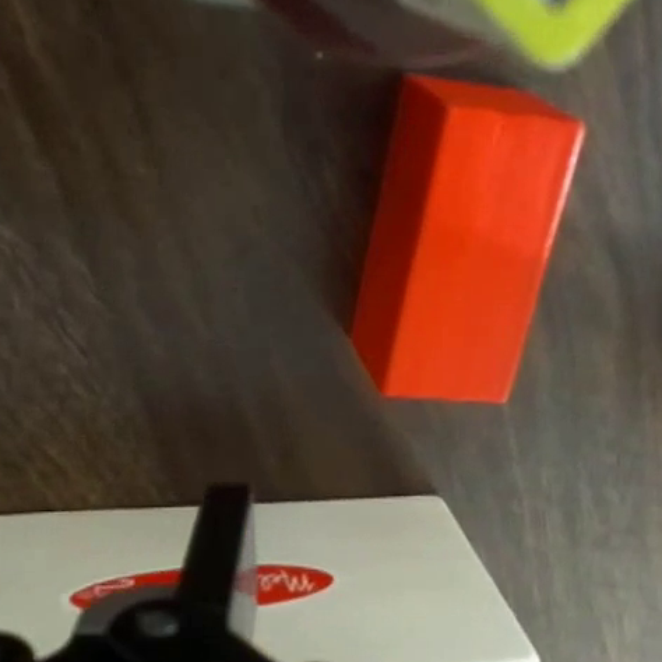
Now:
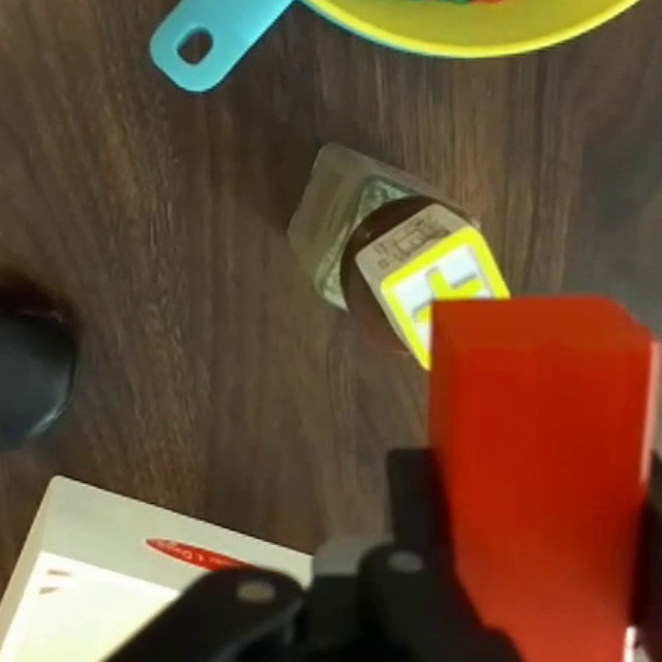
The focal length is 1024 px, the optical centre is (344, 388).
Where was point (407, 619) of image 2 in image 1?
on the gripper
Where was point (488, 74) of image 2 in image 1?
out of view
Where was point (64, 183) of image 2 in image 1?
out of view
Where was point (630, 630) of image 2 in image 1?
on the gripper
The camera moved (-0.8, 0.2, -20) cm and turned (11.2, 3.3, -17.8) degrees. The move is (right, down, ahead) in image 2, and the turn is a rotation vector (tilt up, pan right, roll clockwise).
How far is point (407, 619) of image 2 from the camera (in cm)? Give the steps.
Match in image 1: it moves with the camera, so can't triangulate
Depth by eye ≈ 11.2 cm
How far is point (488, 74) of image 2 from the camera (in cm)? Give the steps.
Match in image 1: out of view, so can't triangulate
Depth by eye ≈ 38.4 cm
